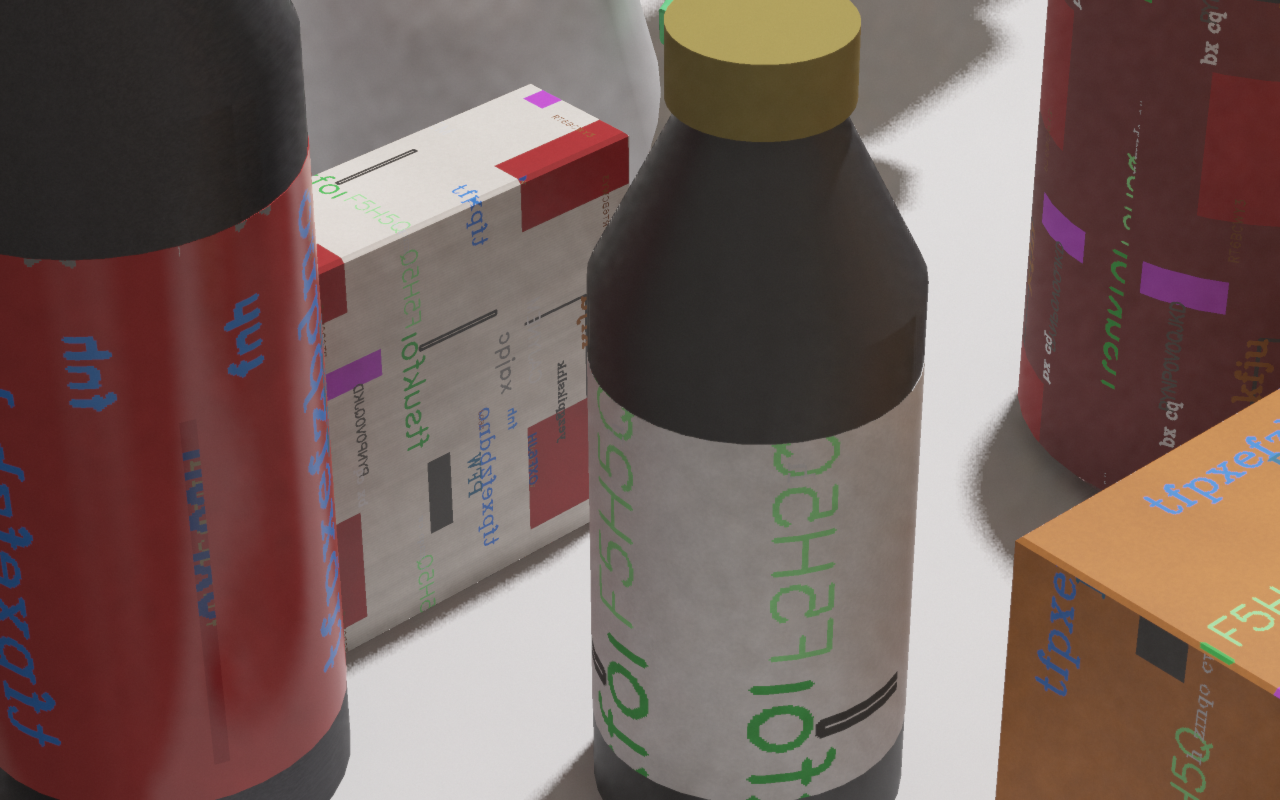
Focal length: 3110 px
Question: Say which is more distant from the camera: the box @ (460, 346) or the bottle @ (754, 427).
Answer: the box

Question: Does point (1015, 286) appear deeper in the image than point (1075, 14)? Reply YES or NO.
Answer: YES

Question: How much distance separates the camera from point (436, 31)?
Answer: 59.7 cm

